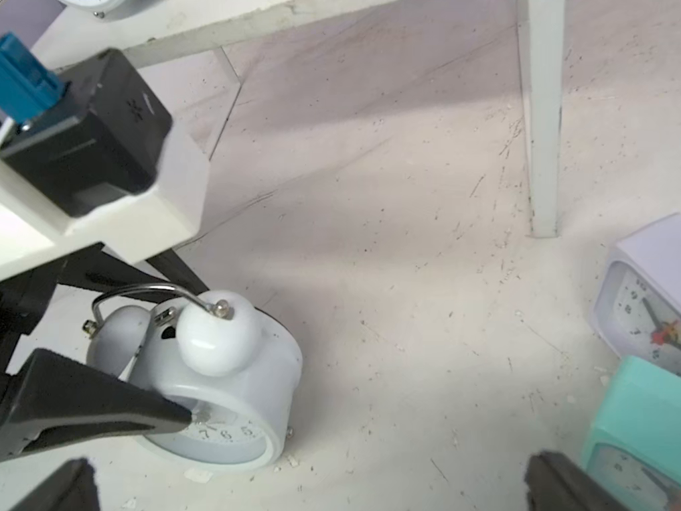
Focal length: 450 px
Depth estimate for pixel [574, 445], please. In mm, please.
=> 215 mm
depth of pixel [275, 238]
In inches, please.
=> 13.3 in
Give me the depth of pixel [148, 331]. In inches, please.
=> 8.1 in
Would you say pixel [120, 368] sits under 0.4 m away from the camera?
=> yes
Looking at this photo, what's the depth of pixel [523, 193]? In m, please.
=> 0.291 m
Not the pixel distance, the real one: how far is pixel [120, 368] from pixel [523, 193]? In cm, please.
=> 24.7 cm
